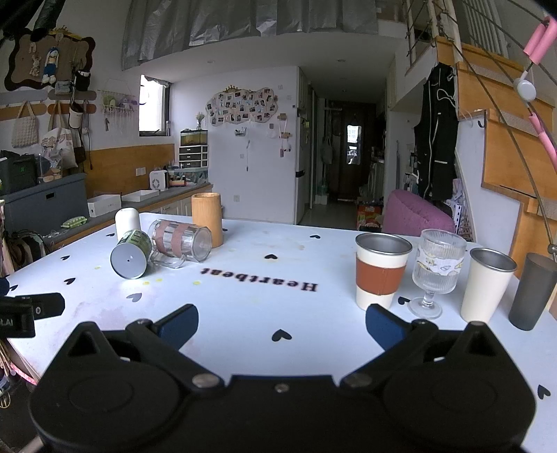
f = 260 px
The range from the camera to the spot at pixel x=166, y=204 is 218.5cm.
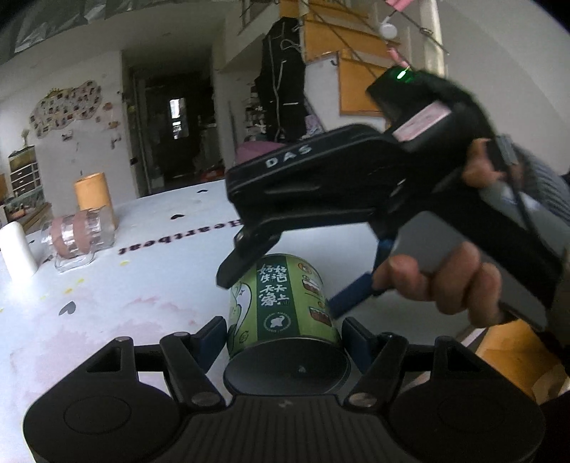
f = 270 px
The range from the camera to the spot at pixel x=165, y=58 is 233.5cm.
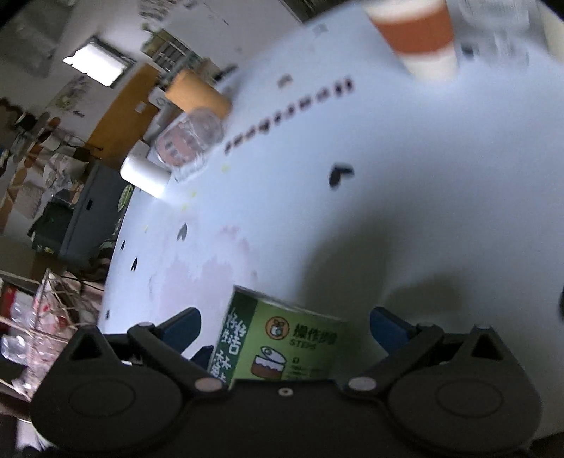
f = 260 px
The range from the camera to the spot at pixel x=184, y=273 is 30.8cm.
